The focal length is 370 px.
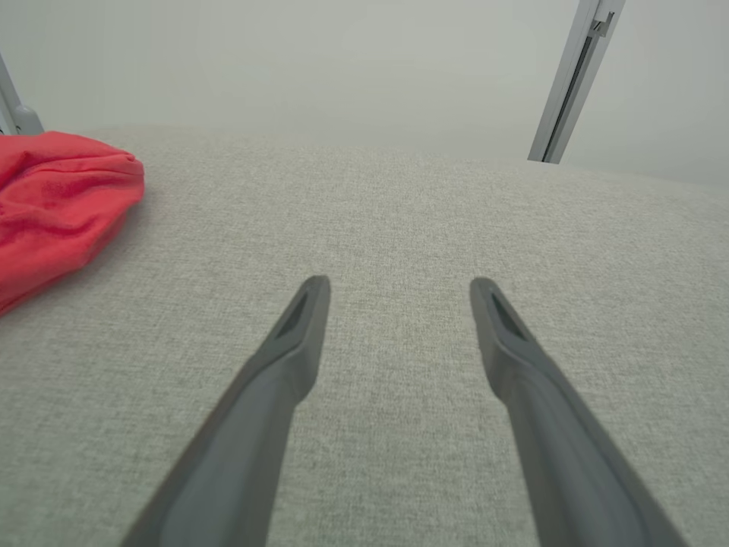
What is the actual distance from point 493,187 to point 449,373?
0.634 ft

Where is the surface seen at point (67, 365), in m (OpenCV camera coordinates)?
(-0.126, 0.039, 0.171)

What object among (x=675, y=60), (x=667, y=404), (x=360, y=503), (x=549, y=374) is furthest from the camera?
(x=675, y=60)

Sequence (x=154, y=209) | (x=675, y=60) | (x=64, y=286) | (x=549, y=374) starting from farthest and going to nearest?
(x=675, y=60) > (x=154, y=209) > (x=64, y=286) > (x=549, y=374)

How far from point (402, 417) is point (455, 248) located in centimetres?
11.8

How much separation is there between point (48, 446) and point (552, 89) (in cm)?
71.8

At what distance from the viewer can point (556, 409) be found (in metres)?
0.063

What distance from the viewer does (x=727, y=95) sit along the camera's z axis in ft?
1.738

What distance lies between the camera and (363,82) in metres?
0.624

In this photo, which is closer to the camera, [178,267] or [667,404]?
[667,404]

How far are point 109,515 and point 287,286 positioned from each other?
0.372ft

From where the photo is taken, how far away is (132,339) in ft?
0.591

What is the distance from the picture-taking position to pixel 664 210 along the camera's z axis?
284 mm

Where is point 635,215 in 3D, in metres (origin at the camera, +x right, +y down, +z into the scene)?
(0.219, -0.047, 0.274)

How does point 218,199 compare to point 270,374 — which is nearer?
point 270,374

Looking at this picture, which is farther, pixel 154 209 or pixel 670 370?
pixel 154 209

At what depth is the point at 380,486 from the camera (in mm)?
135

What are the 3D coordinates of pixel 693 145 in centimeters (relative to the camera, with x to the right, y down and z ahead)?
(59.9, -23.4, 59.2)

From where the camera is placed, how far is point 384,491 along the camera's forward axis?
0.442 ft

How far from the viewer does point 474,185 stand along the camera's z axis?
305 millimetres

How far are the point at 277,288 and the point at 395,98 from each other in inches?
21.20

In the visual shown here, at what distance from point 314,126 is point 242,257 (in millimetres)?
534

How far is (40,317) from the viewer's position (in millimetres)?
190
